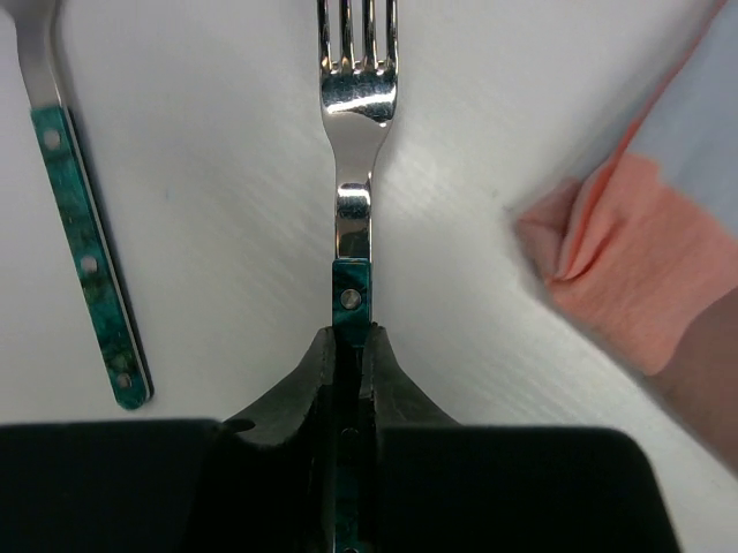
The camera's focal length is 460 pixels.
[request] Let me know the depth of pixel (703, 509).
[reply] 16.5 cm
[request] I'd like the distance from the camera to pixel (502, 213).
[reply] 15.9 cm
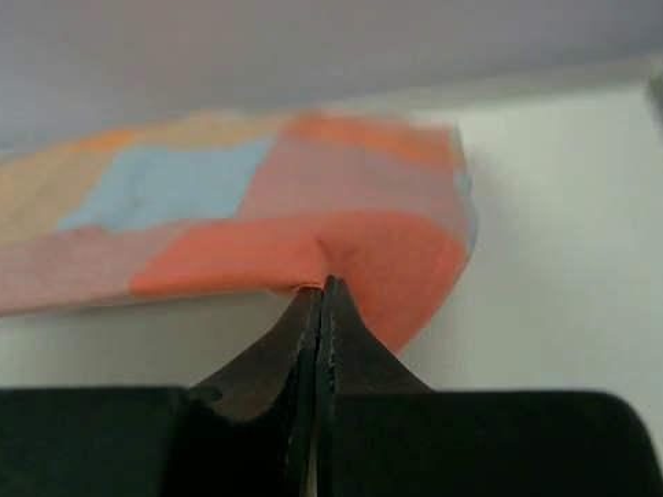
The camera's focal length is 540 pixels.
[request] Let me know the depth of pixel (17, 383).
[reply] 48.1 cm
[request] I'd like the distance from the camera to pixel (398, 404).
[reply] 3.4 cm
